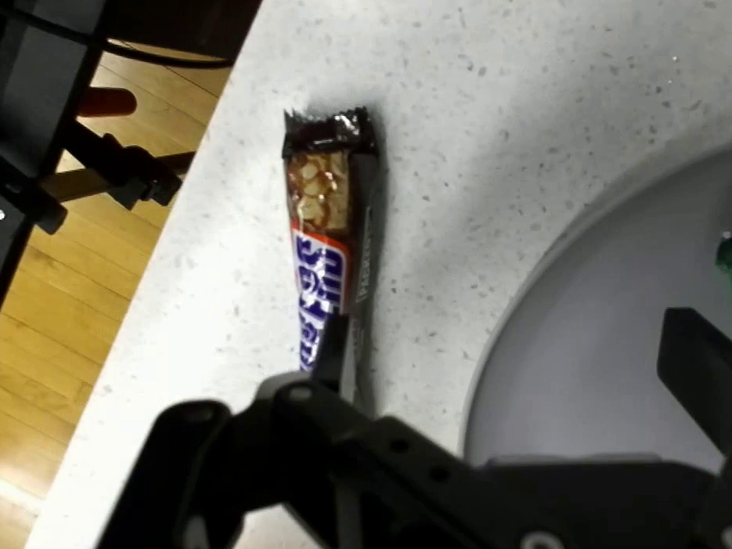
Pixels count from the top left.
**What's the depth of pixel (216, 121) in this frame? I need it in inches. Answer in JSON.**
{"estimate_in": 8.5}

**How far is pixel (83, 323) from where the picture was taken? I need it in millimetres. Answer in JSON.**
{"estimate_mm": 1271}

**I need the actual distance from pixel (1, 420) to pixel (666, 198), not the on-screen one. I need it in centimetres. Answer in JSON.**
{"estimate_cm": 156.0}

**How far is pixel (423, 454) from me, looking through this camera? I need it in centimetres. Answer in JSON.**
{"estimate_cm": 8.7}

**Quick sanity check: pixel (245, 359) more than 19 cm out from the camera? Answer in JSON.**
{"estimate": true}

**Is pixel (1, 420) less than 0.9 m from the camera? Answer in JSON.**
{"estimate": false}

